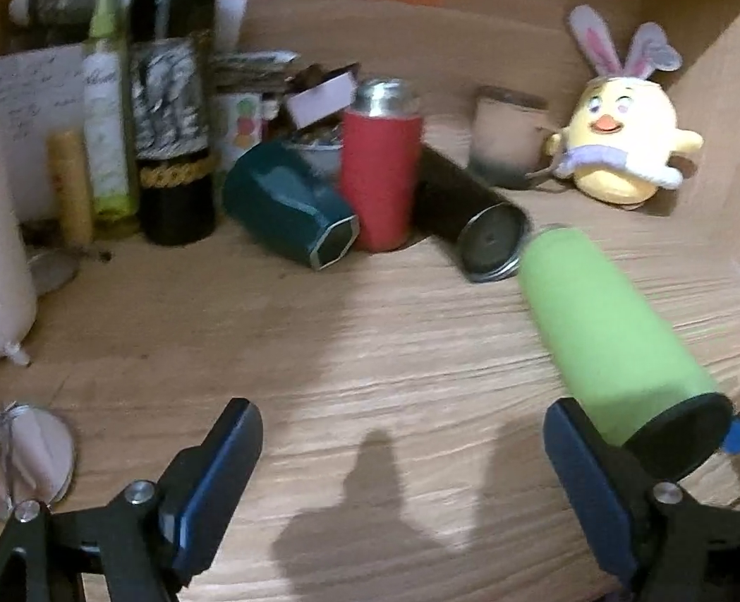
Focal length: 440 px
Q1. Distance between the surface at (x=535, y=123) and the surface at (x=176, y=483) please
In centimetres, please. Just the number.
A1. 49.2

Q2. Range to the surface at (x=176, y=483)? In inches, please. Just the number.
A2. 3.0

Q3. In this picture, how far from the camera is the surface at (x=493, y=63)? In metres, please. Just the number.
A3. 0.484

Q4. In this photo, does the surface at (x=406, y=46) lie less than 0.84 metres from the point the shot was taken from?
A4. Yes

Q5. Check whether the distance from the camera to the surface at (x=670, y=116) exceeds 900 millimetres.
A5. No

